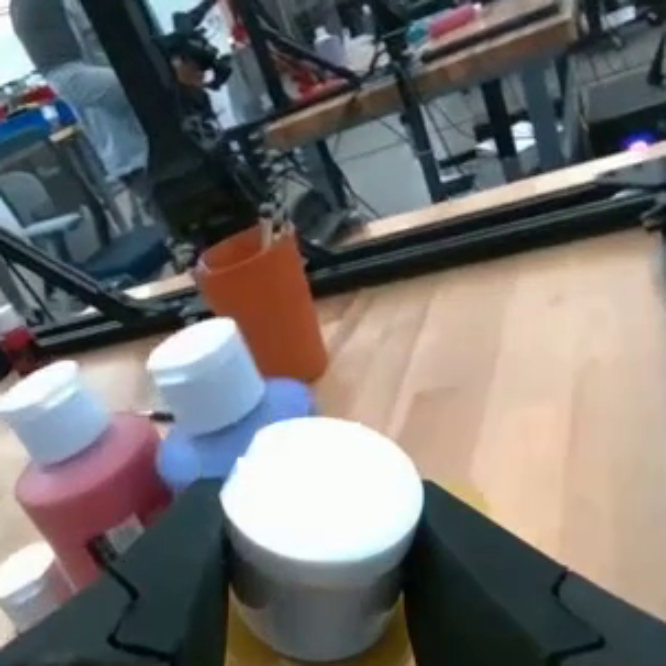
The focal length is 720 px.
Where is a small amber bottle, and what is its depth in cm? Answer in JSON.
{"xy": [322, 495], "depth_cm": 9.4}
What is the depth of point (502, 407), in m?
0.41
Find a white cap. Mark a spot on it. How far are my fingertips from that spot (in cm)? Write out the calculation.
Where the fingertips would meet: at (321, 511), depth ≈ 10.9 cm
White cap: at (203, 372), depth ≈ 18.6 cm
Ahead = object depth − fingertip depth = 18.6 − 10.9 = 7.7 cm
Right of the fingertips ≈ -2.3 cm
Down from the fingertips ≈ -2.3 cm
Straight-line distance = √(ahead² + right² + down²) = √(7.7² + (-2.3)² + (-2.3)²) = 8.4 cm
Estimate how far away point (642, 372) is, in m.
0.38
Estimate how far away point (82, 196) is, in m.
3.19
